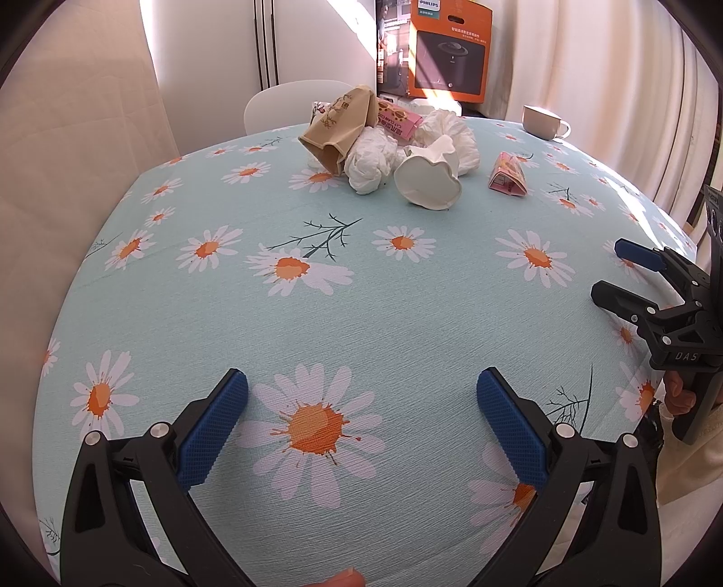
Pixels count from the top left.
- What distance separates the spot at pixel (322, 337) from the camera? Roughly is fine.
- 13 centimetres
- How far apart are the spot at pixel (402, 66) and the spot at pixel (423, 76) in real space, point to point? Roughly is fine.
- 10 centimetres
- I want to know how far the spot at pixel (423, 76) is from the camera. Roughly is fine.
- 85 centimetres
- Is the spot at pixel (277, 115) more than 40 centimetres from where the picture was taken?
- Yes
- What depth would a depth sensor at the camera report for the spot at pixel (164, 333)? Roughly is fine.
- 13 centimetres
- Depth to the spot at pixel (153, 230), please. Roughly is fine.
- 21 centimetres
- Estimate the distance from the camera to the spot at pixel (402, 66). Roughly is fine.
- 84 centimetres
